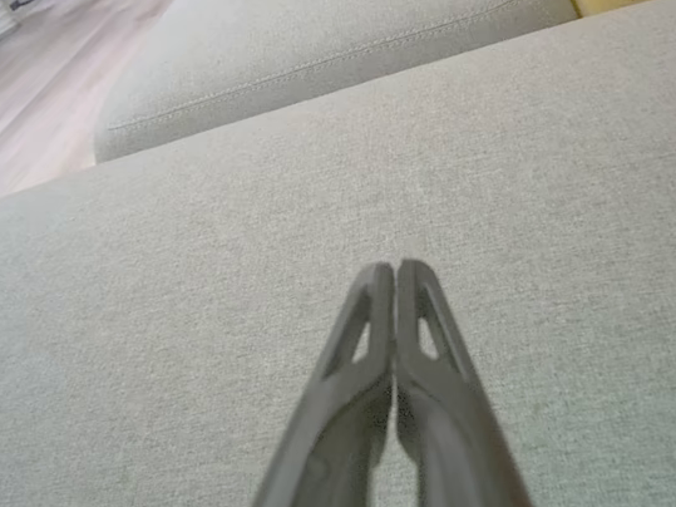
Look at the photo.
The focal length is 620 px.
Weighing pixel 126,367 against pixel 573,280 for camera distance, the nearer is pixel 573,280.
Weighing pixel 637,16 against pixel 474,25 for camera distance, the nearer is pixel 637,16.
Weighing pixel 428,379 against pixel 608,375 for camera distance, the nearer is pixel 428,379.
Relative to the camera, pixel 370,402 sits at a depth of 77 mm.
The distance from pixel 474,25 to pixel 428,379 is 580 mm.
